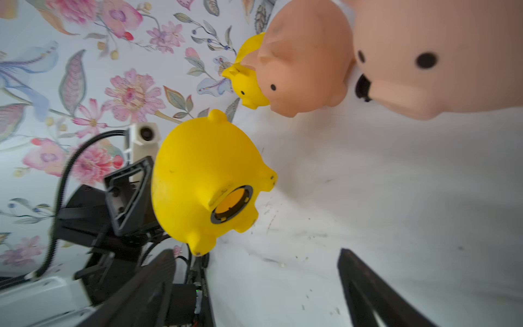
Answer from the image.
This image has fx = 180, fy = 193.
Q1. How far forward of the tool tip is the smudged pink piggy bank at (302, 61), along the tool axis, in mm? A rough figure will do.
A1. 120

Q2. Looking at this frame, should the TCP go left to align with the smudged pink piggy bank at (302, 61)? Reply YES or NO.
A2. NO

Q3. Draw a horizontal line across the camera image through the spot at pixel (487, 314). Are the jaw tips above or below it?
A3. above

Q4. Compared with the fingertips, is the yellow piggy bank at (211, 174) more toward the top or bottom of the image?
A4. top

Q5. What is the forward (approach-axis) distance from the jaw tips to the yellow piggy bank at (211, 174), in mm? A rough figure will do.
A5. 47

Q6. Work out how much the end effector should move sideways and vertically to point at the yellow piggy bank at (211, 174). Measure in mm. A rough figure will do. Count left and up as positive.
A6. (+32, +21)

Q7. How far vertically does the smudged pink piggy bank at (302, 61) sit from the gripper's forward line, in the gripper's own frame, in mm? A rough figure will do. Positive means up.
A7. +86

